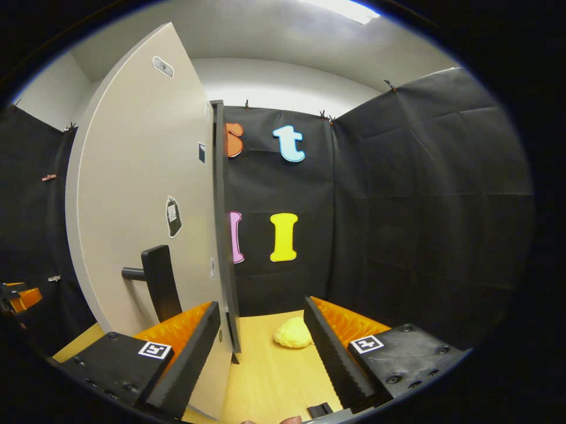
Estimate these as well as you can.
Compute the depth of pixel (293,108) in camera coordinates. Roughly is fine. Reply in plain English. Pixel (293,108) appears at a camera distance of 120cm.
How far does the camera sit from pixel (233,319)? Roughly is fine. Reply in plain English. The distance from the camera to pixel (233,319) comes out to 42cm.
From where this photo was taken, how far away is pixel (264,171)? Roughly is fine. Reply in plain English. Pixel (264,171) is at a depth of 106cm.
For the log: distance between pixel (264,171) and pixel (293,108)? Roughly is fine. Reply in plain English. As the crow flies, pixel (264,171) to pixel (293,108) is 65cm.
Depth to pixel (311,254), please. Roughly is fine. Reply in plain English. The camera sees pixel (311,254) at a depth of 118cm.
Is pixel (372,265) or is pixel (371,335) the farther one from the camera? Reply in plain English. As for pixel (372,265) and pixel (371,335), the farther away is pixel (372,265).
How long would a straight line from pixel (371,335) to pixel (233,319) be? Roughly is fine. Reply in plain English. The Euclidean distance from pixel (371,335) to pixel (233,319) measures 47cm.
Tell me the distance between pixel (311,254) and pixel (251,171). Roughly is fine. Reply in plain English. The distance of pixel (311,254) from pixel (251,171) is about 70cm.
